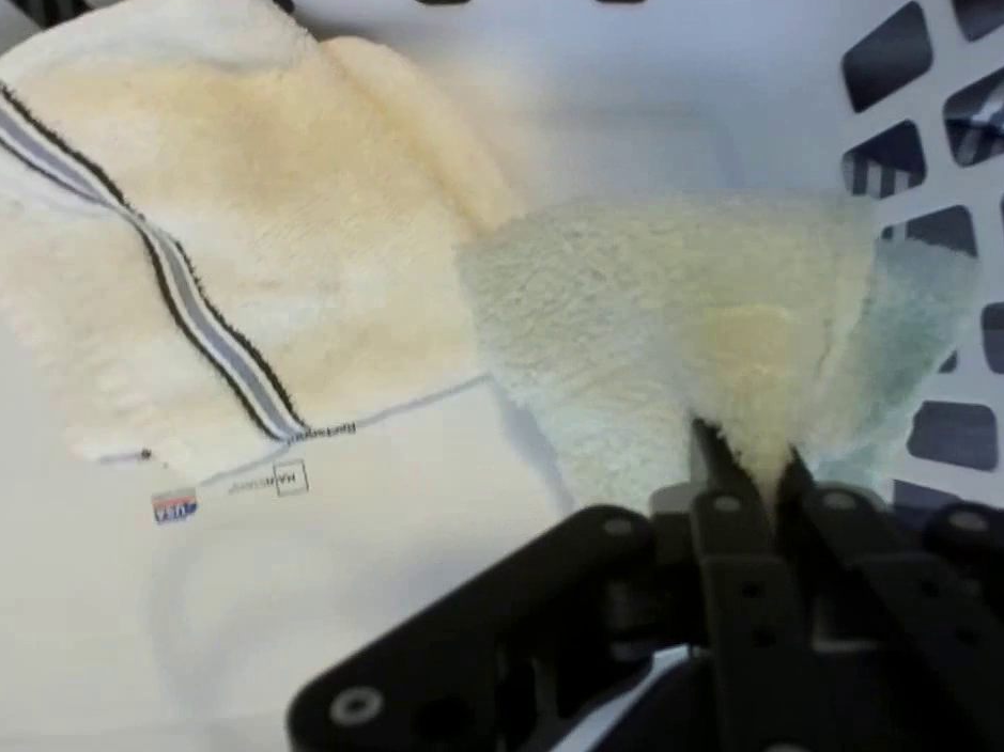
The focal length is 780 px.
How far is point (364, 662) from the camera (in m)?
0.092
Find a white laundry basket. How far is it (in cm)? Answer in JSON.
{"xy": [669, 93], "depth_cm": 31.1}
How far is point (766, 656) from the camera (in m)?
0.086
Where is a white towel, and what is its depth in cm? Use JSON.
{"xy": [218, 184], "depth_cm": 26.4}
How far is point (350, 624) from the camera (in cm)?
31.4
